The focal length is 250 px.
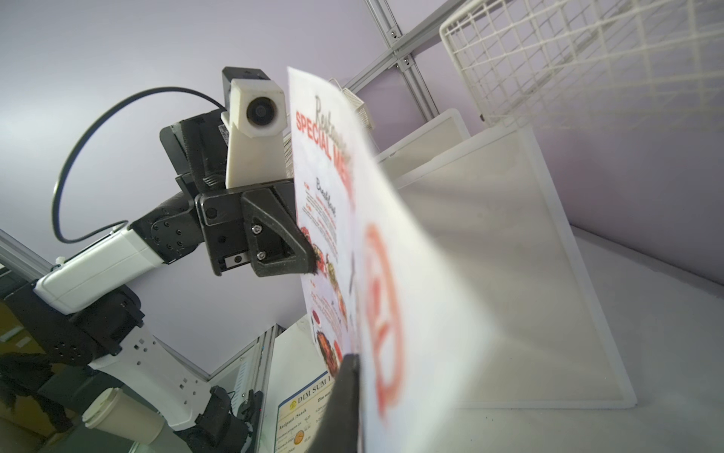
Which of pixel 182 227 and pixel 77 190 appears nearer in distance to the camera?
pixel 182 227

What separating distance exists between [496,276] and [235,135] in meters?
0.28

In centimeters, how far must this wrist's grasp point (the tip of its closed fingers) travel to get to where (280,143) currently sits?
17.0

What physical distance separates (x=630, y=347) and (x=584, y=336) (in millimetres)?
101

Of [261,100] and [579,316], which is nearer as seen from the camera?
[261,100]

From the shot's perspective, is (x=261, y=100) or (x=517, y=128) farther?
(x=517, y=128)

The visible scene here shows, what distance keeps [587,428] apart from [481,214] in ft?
0.81

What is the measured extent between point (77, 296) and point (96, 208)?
43.8 centimetres

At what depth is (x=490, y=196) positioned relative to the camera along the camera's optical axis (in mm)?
250

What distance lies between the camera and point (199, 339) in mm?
806

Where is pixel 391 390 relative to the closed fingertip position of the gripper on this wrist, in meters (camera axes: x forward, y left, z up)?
(-0.030, -0.008, 0.010)

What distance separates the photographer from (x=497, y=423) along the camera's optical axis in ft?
1.05

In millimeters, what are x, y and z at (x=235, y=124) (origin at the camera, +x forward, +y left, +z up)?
(181, 87, 64)

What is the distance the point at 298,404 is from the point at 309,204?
54.7 centimetres

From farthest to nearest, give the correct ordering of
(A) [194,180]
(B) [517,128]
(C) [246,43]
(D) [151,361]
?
(C) [246,43], (D) [151,361], (A) [194,180], (B) [517,128]

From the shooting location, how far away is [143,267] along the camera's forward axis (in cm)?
30.2

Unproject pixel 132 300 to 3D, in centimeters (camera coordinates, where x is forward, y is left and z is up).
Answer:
(40.7, 36.2, -11.9)

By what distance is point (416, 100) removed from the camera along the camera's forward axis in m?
0.67

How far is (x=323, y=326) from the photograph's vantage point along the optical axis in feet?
0.58

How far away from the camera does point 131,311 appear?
0.40 meters

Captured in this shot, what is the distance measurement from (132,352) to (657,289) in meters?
0.74

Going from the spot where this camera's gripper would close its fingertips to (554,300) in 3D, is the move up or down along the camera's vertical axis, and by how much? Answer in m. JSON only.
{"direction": "down", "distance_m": 0.024}

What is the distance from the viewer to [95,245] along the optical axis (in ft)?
1.02

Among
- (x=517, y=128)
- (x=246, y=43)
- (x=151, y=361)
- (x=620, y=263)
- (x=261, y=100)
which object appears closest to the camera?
(x=261, y=100)

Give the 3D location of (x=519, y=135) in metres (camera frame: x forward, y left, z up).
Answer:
(0.223, -0.142, 0.070)

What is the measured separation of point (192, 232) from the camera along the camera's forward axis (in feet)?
0.89

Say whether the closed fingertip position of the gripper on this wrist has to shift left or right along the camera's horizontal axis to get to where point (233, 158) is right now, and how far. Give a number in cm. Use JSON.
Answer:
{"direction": "left", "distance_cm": 9.7}
